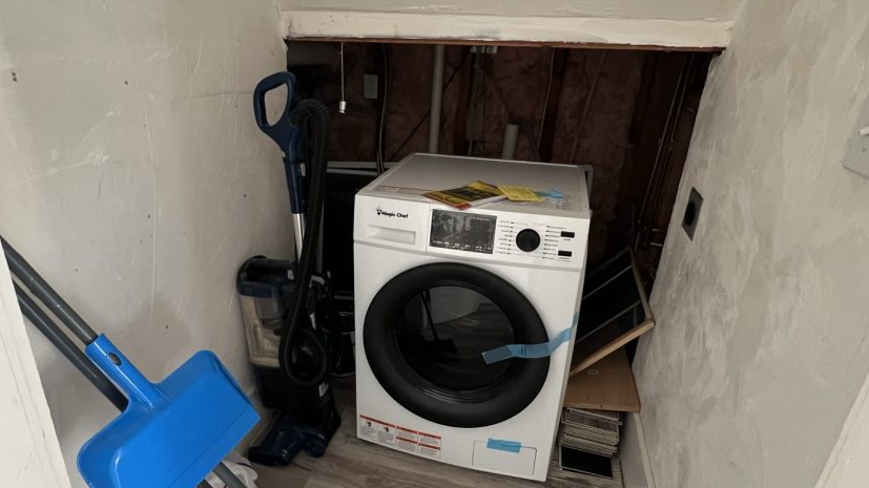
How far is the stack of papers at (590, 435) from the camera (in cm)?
163.4
